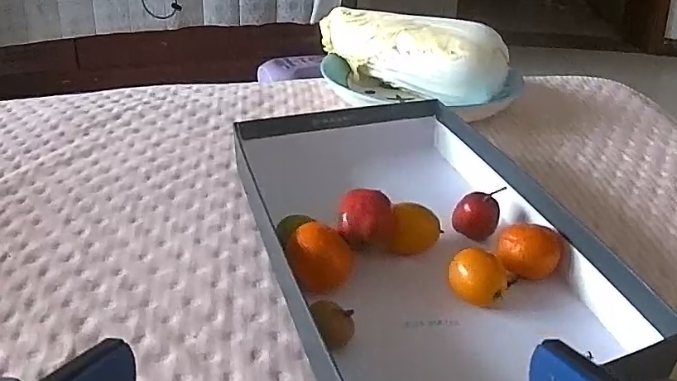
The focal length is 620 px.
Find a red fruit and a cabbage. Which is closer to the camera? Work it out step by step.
Red fruit: pixel (365, 217), depth ≈ 36.3 cm
Cabbage: pixel (418, 60), depth ≈ 57.8 cm
Depths: 36.3 < 57.8
Closer to the camera: red fruit
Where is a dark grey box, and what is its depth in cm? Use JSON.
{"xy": [328, 126], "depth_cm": 49.6}
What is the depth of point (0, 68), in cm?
180.5
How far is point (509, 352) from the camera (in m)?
0.321
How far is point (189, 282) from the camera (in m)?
0.372
